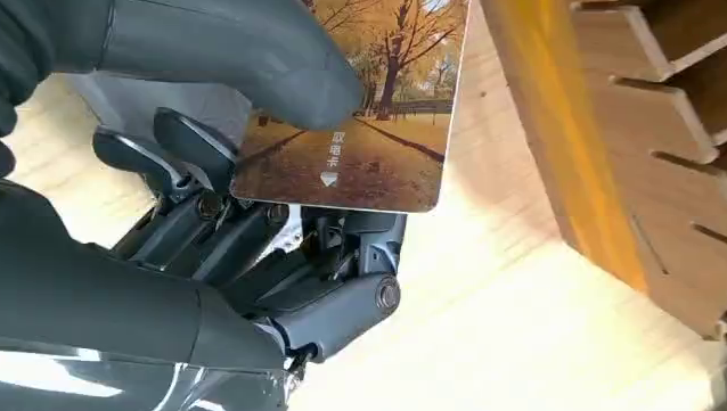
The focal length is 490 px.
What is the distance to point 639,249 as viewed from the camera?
0.221 m

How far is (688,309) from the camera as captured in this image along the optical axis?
204 millimetres

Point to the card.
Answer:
(362,65)

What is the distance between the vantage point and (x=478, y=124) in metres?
0.278

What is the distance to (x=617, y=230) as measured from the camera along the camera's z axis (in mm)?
235
